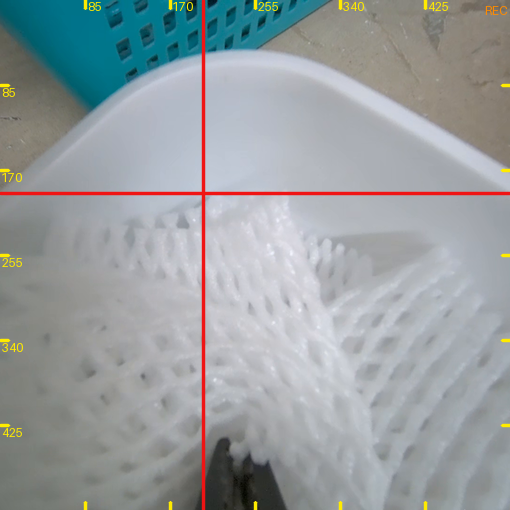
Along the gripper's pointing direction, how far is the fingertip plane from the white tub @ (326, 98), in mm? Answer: In the gripper's forward direction, the gap from the tips to the white tub @ (326, 98) measures 40 mm.
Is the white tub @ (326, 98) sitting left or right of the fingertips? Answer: Compared with the jaws, the white tub @ (326, 98) is off to the right.
